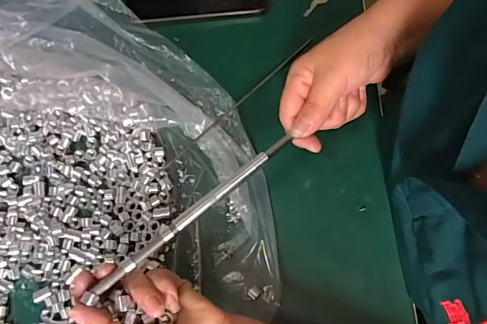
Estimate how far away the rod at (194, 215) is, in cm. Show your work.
Edge pixels: (84, 303), (287, 135)
True size ≈ 21.6 cm
Size in the image = √((287 - 84)² + (303 - 135)²) = 264 px
Focal length ≈ 420 px
Depth = focal length · true size / size in the image = 420 · 21.6 / 264 = 34.4 cm
